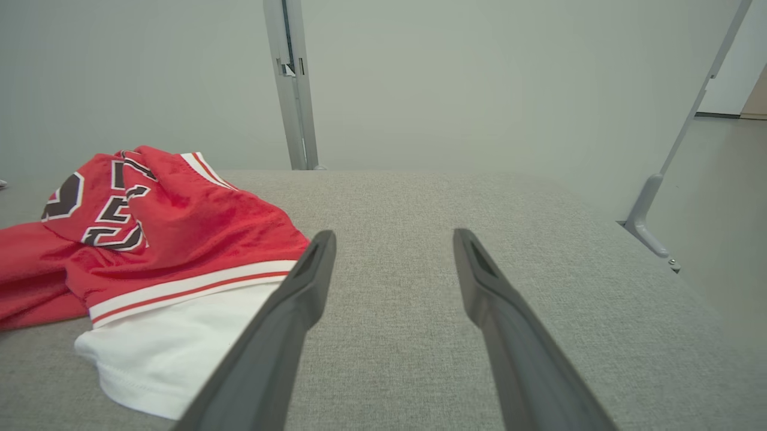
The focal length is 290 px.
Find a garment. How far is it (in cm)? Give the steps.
Location: (158, 252)
Endpoints: (75, 350), (206, 162)
Apparent size = sqrt((206 - 75)^2 + (350 - 162)^2) = 229 px
Real size ≈ 16.8 cm
Depth = focal length * real size / apparent size = 290 * 16.8 / 229 = 21.3 cm
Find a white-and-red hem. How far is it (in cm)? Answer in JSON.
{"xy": [160, 295], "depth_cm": 21.4}
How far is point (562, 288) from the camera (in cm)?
26.5
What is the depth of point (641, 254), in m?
0.316
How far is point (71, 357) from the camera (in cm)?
19.6
